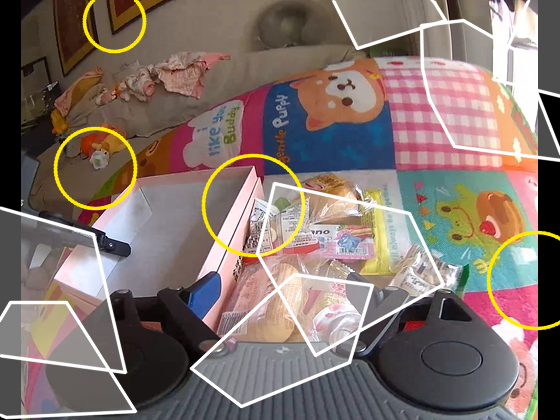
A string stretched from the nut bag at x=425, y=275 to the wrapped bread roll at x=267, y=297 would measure 14.0 centimeters.
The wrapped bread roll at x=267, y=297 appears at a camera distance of 17.3 centimeters.
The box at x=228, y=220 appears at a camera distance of 20.5 centimeters.
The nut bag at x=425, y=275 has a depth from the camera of 18.5 centimeters.
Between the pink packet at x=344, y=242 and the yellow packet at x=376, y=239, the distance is 3.3 centimeters.
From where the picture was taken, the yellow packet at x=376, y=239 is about 22.2 centimeters away.
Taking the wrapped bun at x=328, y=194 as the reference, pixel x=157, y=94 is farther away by 77.2 centimeters.
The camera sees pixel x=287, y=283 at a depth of 18.0 centimeters.
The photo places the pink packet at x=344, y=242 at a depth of 22.5 centimeters.
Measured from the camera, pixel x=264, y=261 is 21.5 centimeters away.
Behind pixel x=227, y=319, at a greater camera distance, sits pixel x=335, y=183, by 9.1 centimeters.
